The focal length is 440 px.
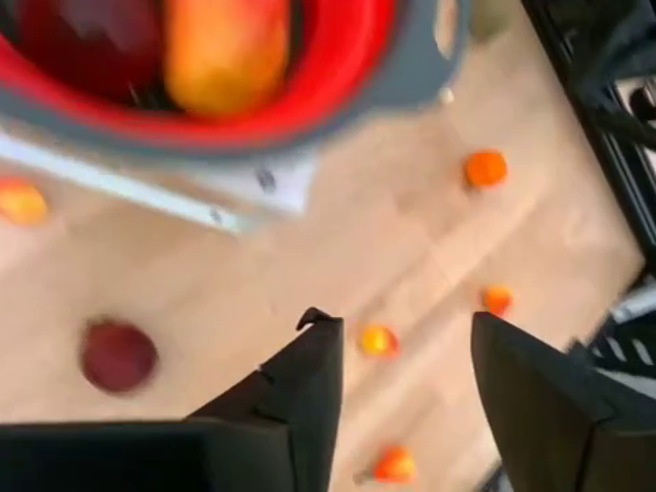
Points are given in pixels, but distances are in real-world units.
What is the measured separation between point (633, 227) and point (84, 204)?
0.65m

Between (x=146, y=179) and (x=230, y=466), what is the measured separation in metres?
0.33

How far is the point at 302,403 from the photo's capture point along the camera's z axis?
6.7 cm

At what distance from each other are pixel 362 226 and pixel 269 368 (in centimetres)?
34.0

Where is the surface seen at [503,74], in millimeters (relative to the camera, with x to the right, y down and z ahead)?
(206, -201, 503)

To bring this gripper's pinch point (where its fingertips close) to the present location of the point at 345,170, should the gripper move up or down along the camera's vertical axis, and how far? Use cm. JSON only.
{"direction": "up", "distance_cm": 9.0}

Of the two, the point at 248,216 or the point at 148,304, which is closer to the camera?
the point at 148,304

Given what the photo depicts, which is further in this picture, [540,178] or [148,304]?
[540,178]

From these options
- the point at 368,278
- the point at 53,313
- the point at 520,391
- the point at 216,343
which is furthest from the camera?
the point at 368,278

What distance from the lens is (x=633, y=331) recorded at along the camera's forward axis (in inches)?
26.78

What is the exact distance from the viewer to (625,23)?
1.041 ft

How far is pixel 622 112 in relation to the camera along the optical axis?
52.8cm

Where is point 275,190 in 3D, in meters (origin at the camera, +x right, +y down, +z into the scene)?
(-0.027, -0.029, 0.236)

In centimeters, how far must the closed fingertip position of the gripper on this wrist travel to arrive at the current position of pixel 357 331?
30.0

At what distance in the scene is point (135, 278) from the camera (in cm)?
33.3

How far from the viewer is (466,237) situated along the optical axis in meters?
0.46

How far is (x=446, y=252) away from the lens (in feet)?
1.48

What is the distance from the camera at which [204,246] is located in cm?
35.4

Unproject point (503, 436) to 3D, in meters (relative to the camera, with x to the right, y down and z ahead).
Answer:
(0.035, 0.038, 0.084)

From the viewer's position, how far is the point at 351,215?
0.41 metres

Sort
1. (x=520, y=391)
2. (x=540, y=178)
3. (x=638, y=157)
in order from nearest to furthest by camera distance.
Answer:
(x=520, y=391) < (x=540, y=178) < (x=638, y=157)

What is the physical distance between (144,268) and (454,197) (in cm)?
30.3

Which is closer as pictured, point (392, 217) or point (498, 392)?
point (498, 392)

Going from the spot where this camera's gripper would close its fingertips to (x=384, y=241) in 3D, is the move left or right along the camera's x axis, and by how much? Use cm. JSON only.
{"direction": "right", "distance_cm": 3.5}

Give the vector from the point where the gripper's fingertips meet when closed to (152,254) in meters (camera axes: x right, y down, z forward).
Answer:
(-0.148, -0.013, 0.231)

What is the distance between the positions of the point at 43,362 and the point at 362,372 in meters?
0.24

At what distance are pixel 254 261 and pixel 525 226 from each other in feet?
1.05
